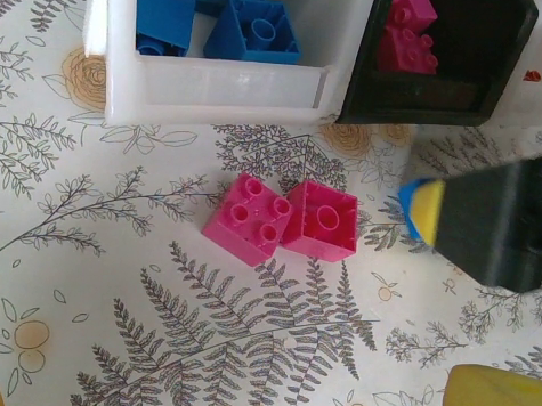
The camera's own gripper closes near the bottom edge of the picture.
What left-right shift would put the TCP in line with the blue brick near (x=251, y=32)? Right by 1.6 cm
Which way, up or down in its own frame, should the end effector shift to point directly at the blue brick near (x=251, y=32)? Up
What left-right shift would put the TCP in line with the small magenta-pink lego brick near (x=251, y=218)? Right by 1.5 cm
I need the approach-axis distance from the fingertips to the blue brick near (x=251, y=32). 16.4 cm
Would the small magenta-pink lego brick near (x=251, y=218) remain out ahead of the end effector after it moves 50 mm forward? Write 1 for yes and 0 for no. 1
